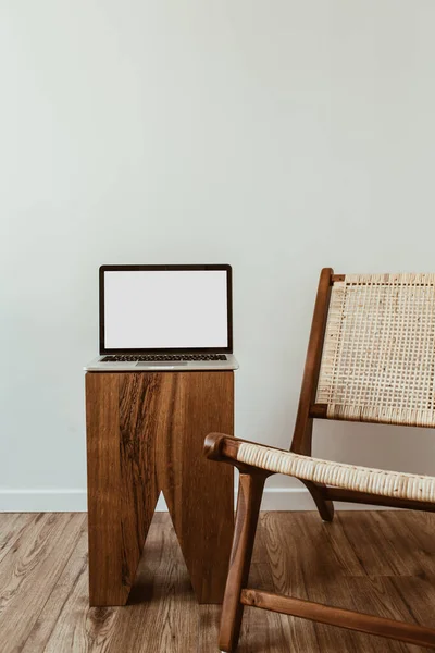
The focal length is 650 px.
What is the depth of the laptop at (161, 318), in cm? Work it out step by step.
Opposite edges: (86, 367), (236, 367)
Real size ~ 37.7 cm
Apparent size = 236 - 86 = 150 px
Depth = focal length * real size / apparent size = 650 * 37.7 / 150 = 163.4 cm
